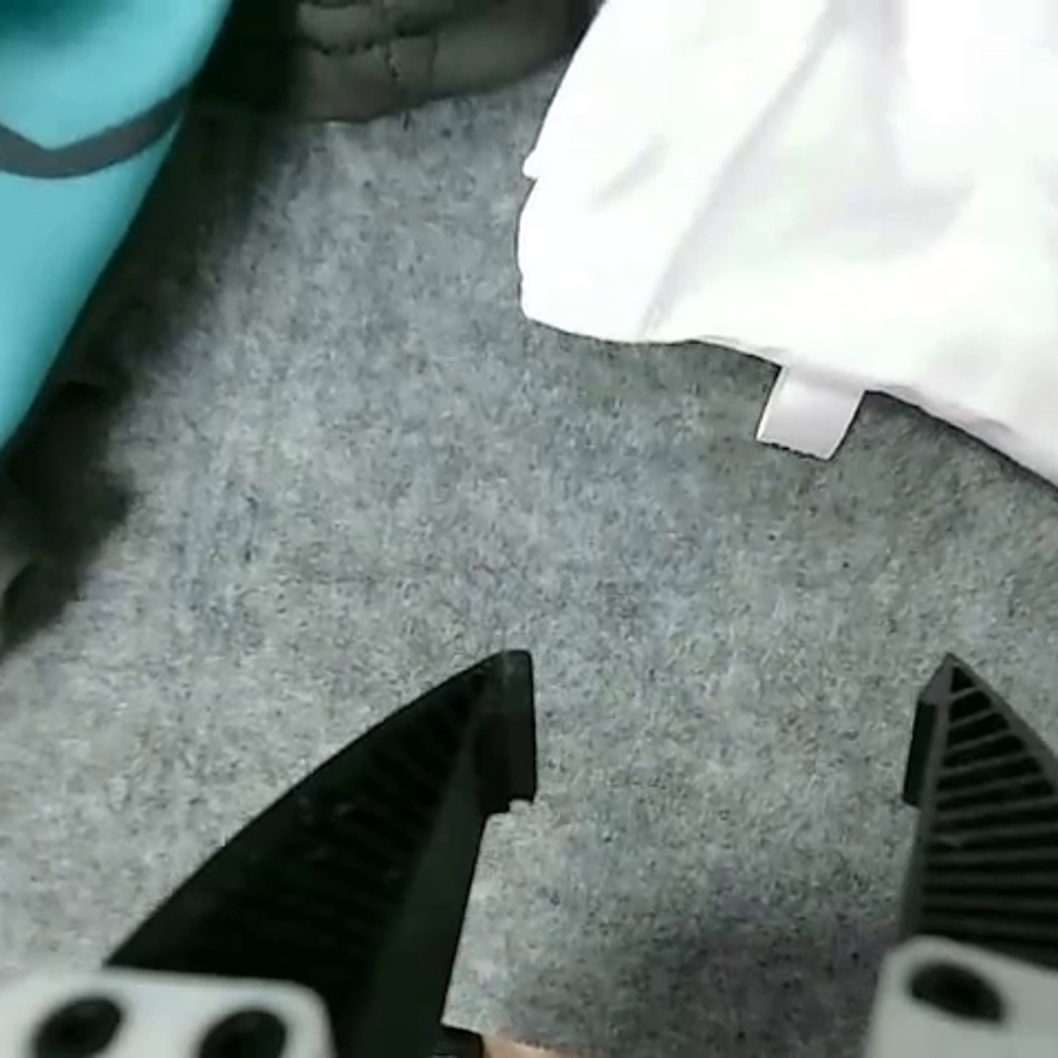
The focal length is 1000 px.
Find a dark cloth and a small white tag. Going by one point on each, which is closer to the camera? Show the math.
Dark cloth: pixel (400, 45), depth: about 14.7 cm
Small white tag: pixel (805, 411), depth: about 17.9 cm
Compare the depths: 14.7 < 17.9
Answer: dark cloth
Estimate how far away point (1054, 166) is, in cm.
16.3
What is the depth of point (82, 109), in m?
0.134
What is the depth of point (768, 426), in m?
0.180
